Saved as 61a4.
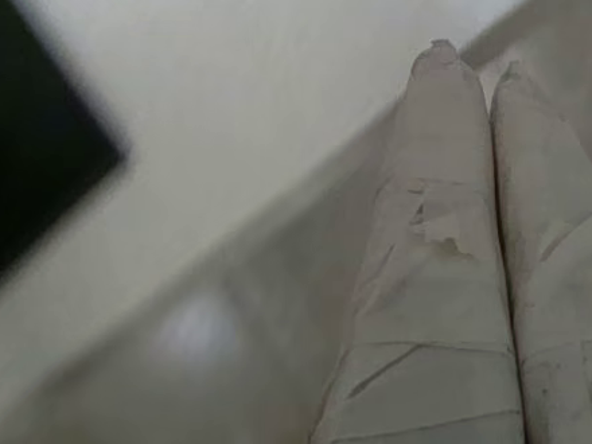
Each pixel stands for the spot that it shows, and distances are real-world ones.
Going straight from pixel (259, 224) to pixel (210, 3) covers 17.1 cm.
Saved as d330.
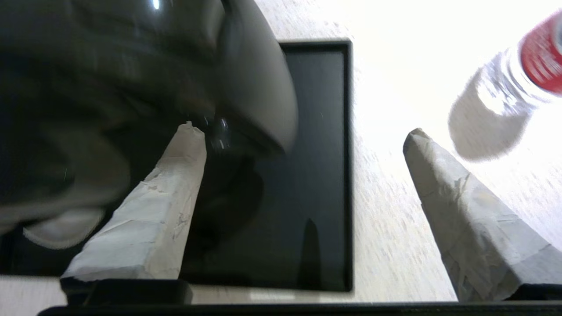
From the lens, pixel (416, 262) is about 23.7 cm away.
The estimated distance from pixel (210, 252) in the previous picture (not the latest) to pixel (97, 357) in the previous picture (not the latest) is 9.9 cm.
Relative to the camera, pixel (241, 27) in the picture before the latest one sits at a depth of 59.4 cm.
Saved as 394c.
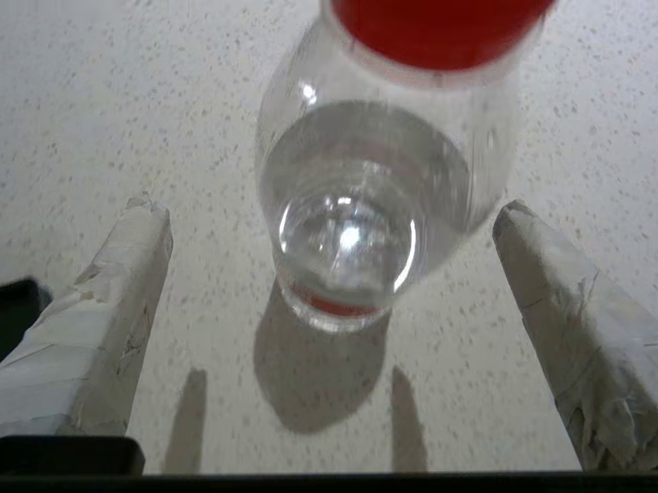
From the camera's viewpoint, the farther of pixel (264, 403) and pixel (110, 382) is pixel (264, 403).
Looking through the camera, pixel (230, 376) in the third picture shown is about 23.4 cm away.
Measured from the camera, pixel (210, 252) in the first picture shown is 55.7 cm away.
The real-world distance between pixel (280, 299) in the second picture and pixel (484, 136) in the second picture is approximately 23.0 cm.
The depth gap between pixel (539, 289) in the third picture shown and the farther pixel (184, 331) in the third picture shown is 14.1 cm.
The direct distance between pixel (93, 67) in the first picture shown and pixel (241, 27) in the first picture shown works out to 11.9 cm.
